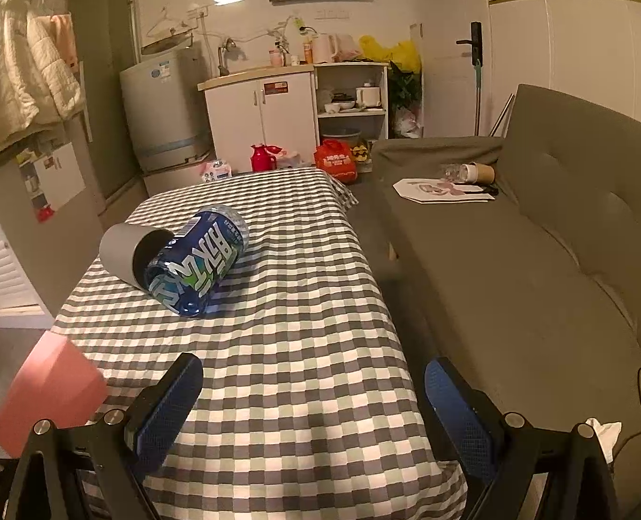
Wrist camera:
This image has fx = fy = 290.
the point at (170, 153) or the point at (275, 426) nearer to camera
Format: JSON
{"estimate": "point at (275, 426)"}
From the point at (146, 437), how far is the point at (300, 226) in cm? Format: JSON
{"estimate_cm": 33.4}
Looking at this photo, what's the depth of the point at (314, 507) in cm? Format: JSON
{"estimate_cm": 12.1}
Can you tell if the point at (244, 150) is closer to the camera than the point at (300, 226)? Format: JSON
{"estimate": false}
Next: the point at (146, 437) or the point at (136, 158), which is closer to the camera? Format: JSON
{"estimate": "point at (146, 437)"}
